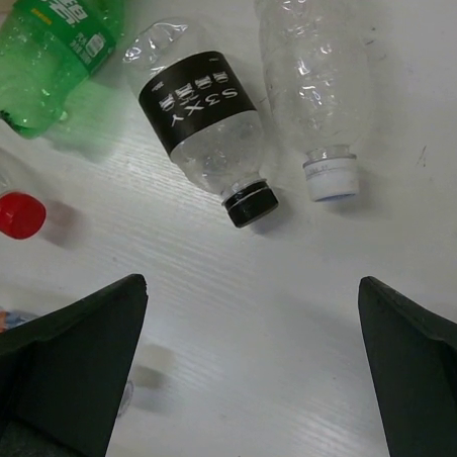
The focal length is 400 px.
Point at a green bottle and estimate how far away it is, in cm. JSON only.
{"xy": [56, 38], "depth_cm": 25.7}
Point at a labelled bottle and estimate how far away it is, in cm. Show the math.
Position in the image: (197, 105)
Opposite edges: (151, 25), (260, 218)
Size in pixels = √((260 - 151)² + (218 - 25)²) = 222 px
Physical size ≈ 13.5 cm
Depth = focal length × physical size / size in pixels = 400 × 13.5 / 222 = 24.3 cm
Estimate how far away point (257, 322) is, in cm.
27.8
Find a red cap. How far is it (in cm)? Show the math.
Position in the image: (17, 215)
Opposite edges: (8, 234), (28, 194)
Size in pixels = √((28 - 8)² + (234 - 194)²) = 45 px
Physical size ≈ 3.0 cm
Depth = focal length × physical size / size in pixels = 400 × 3.0 / 45 = 26.7 cm
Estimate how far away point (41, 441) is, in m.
0.082
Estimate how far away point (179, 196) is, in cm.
29.1
